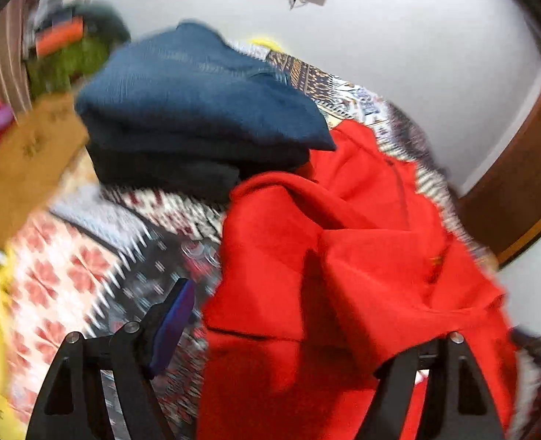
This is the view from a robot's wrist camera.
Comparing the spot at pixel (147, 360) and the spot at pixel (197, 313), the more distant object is the spot at pixel (197, 313).
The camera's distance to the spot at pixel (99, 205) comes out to 7.1 in.
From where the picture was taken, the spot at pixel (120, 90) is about 5.0 in away.
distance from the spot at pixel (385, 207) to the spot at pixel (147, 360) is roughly 11.8 in
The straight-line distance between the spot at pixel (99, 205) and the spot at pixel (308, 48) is 51.0 in.
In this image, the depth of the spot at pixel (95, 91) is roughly 4.6 in.
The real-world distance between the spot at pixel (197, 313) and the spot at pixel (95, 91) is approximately 7.9 in.
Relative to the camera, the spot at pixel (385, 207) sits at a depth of 10.9 in.
